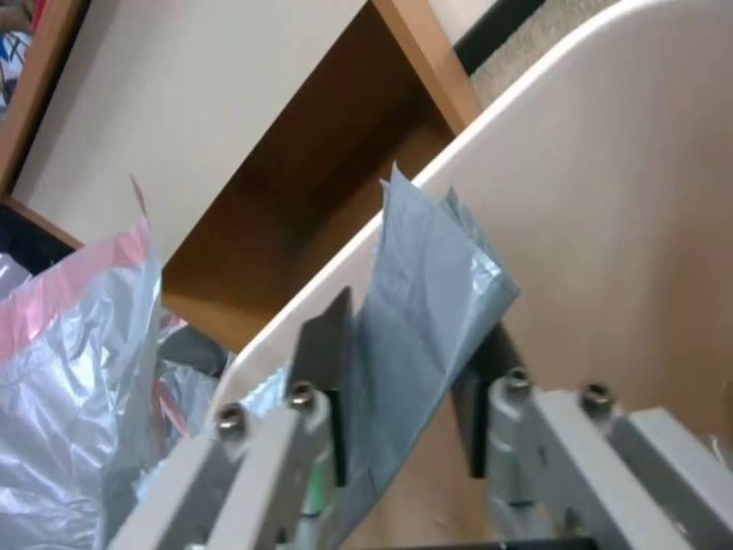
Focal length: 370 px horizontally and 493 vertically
estimated depth of the point at column 132, row 120 ... 338 mm
the point at column 186, row 108 farther than the point at column 658, row 40 by ... 217 mm
closer one (the point at column 278, row 250, the point at column 83, row 68) ... the point at column 83, row 68
